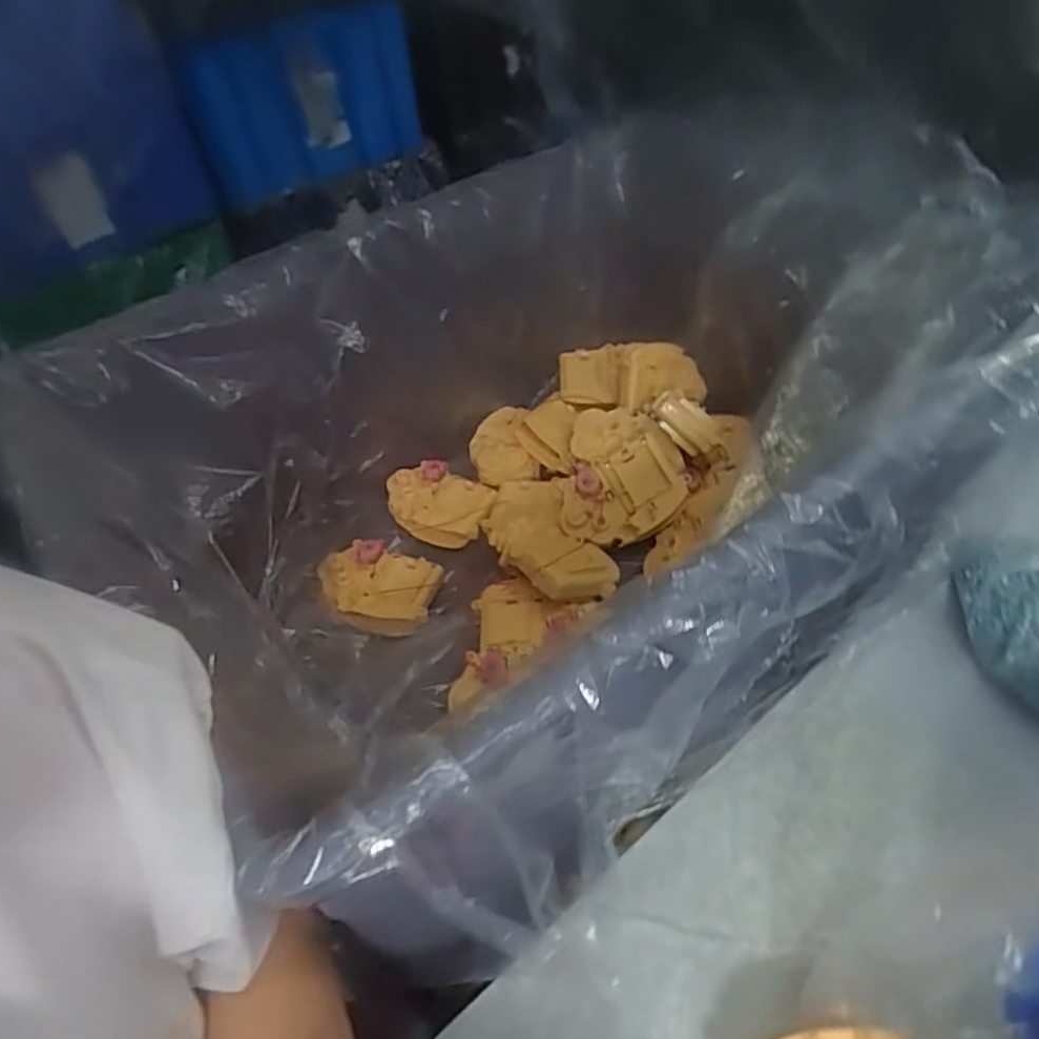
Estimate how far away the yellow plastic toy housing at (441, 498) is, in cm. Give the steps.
Edge pixels: (388, 478), (481, 531)
Physical span ≈ 9.4 cm
Span in pixels = √((481 − 388)² + (531 − 478)²) = 107 px
Focal length ≈ 710 px
Depth = focal length × physical span ÷ span in pixels = 710 × 9.4 ÷ 107 = 62.4 cm
